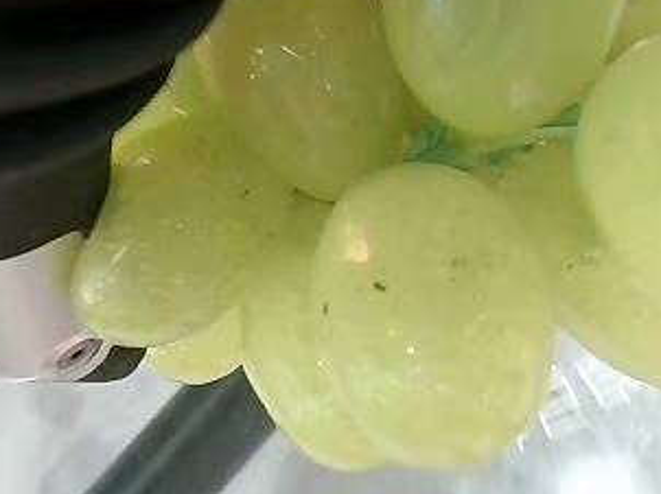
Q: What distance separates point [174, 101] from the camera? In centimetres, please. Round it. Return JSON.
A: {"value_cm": 9}
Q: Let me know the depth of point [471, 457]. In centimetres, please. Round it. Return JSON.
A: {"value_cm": 8}
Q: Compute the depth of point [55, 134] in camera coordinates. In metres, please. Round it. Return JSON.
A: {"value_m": 0.06}
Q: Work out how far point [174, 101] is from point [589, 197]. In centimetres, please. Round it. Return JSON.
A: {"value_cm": 5}
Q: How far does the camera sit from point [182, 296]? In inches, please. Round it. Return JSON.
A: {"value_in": 3}
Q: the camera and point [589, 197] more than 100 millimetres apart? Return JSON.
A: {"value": false}
